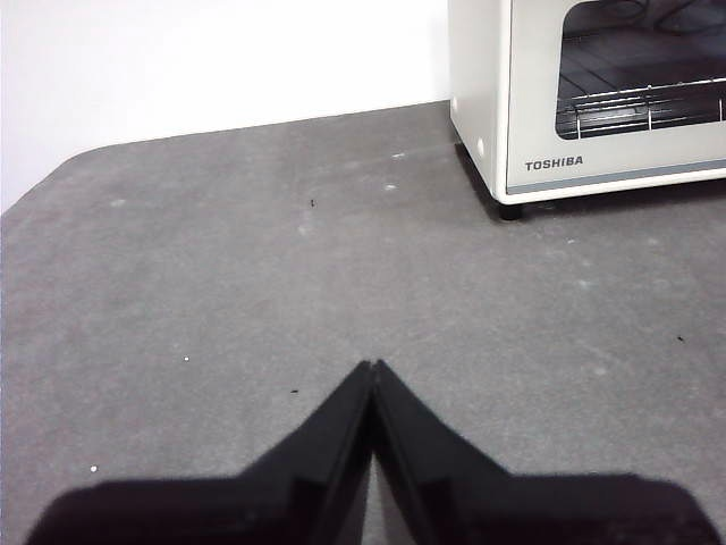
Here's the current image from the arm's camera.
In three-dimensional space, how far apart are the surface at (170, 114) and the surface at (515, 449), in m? Just about 0.636 metres.
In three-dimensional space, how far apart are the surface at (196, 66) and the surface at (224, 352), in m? Just about 0.482 metres.
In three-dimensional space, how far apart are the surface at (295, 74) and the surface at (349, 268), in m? Just about 0.396 metres.
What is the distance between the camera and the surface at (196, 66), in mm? Estimated at 663 millimetres.
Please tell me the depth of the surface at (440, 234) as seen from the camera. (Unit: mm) It's 411 millimetres away.
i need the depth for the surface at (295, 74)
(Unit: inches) 26.6 inches, roughly.
